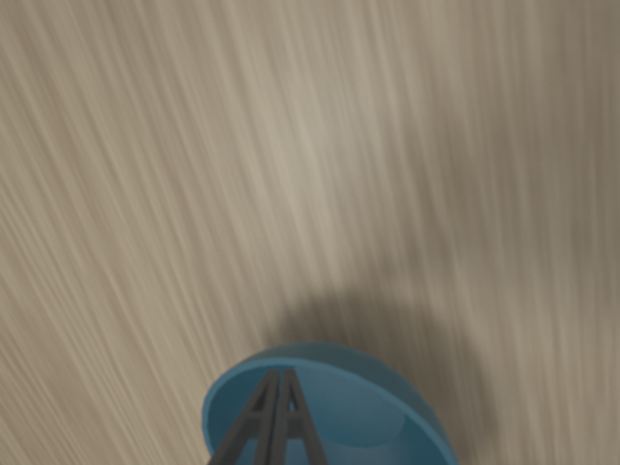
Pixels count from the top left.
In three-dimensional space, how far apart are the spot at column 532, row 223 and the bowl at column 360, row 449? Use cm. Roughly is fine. 13
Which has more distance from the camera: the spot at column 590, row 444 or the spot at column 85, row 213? spot at column 85, row 213
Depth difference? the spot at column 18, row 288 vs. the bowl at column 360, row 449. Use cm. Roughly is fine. 6
